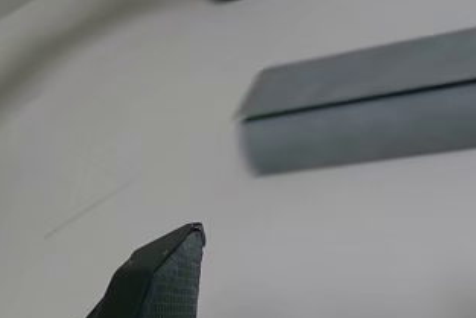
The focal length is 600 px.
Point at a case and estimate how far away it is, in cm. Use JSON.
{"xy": [428, 107], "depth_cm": 23.7}
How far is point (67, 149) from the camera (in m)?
0.359
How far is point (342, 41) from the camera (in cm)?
35.8
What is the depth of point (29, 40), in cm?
54.5
